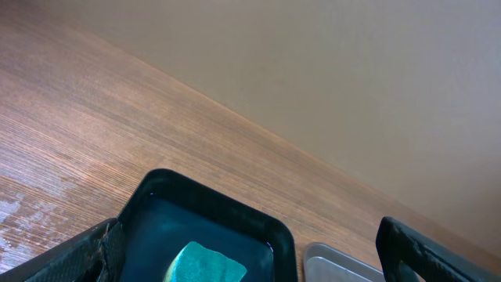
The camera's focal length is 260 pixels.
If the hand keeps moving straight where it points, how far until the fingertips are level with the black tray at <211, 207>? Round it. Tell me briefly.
17 centimetres.
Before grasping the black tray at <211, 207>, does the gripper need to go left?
yes
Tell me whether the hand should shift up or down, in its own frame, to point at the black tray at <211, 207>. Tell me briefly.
It's down.
